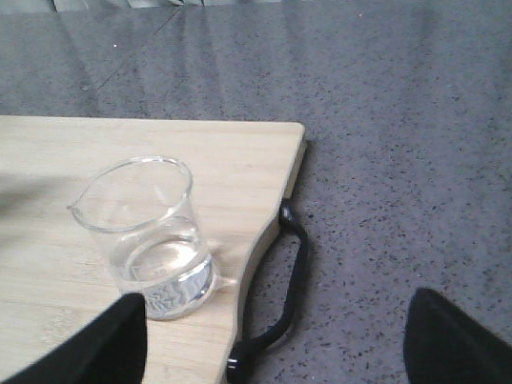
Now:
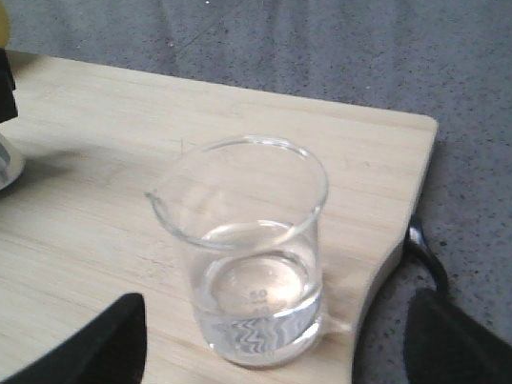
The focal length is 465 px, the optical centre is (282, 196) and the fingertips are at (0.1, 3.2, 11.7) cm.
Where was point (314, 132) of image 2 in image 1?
[209, 147]
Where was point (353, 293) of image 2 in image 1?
[238, 259]
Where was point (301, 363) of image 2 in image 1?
[202, 310]
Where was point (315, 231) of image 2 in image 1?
[190, 211]
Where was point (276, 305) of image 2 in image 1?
[176, 272]
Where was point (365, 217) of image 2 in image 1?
[248, 205]
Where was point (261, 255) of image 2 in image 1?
[164, 242]
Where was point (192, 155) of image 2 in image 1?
[100, 179]
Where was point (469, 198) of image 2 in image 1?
[331, 180]
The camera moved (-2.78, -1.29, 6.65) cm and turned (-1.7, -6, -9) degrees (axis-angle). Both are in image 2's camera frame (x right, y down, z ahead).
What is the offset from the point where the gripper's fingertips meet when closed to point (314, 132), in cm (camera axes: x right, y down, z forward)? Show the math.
Match in image 1: (209, 147)
Lens distortion: small
Without the rotation = (209, 147) rotated by (1.7, 6, 9) degrees = (267, 127)
Disparity in x = 267 - 314 = -47 px
Pixels from centre = 267 - 282 = -15 px
Depth = (focal length × move right - pixels from centre × move ahead) / disparity = (465 × (-2.78) - (-15) × 6.65) / (-47) = (-1292.7 - (-99.75)) / (-47) = -1192.95 / (-47) = 25.4 cm
Right of the camera = (x - centre x) × depth / focal length = (314 - 282) × 25.4 / 465 = 1.7 cm
Down from the camera = (y - centre y) × depth / focal length = (132 - 196) × 25.4 / 465 = -3.5 cm
From the fingertips = (right, down, depth) - fingertips = (1.7, -3.5, 25.4) - (0.1, 3.2, 11.7) = (1.6, -6.7, 13.7) cm
Would the fingertips close on that exact spot? no
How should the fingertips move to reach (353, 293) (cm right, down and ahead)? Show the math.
Match in image 1: (238, 259)
Lens distortion: small
Without the rotation = (238, 259) rotated by (1.7, 6, 9) degrees = (279, 241)
Disparity in x = 279 - 353 = -74 px
Pixels from centre = 279 - 282 = -3 px
Depth = (focal length × move right - pixels from centre × move ahead) / disparity = (465 × (-2.78) - (-3) × 6.65) / (-74) = (-1292.7 - (-19.95)) / (-74) = -1272.75 / (-74) = 17.2 cm
Right of the camera = (x - centre x) × depth / focal length = (353 - 282) × 17.2 / 465 = 2.6 cm
Down from the camera = (y - centre y) × depth / focal length = (293 - 196) × 17.2 / 465 = 3.6 cm
From the fingertips = (right, down, depth) - fingertips = (2.6, 3.6, 17.2) - (0.1, 3.2, 11.7) = (2.5, 0.4, 5.5) cm
Would the fingertips close on that exact spot? no
